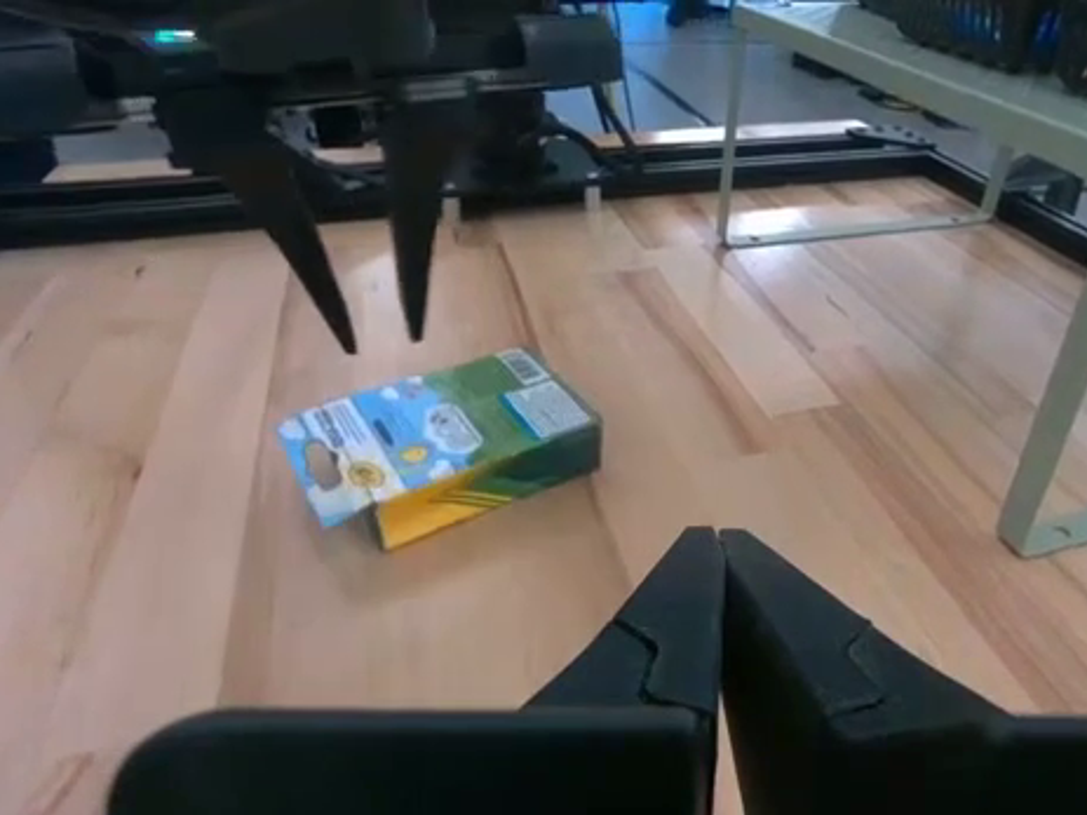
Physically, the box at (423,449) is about 11.2 centimetres in length.
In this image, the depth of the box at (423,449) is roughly 29.5 centimetres.
